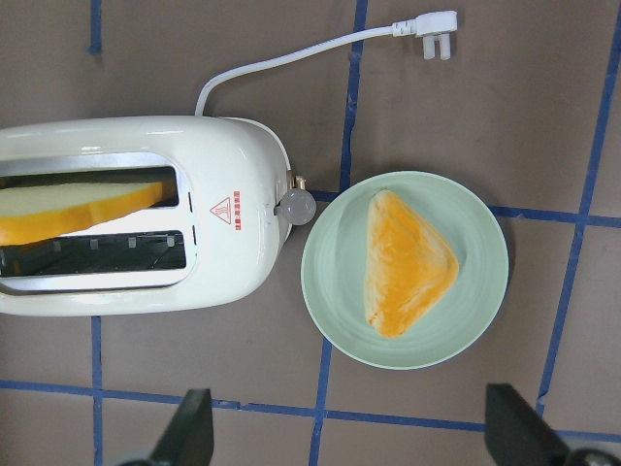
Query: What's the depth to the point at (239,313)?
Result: roughly 46.5 centimetres
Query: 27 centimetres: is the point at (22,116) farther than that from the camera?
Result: yes
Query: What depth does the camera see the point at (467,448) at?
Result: roughly 49.3 centimetres
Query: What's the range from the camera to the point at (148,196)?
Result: roughly 28.3 centimetres
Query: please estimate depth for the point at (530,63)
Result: roughly 41.1 centimetres
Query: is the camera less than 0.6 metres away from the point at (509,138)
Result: yes
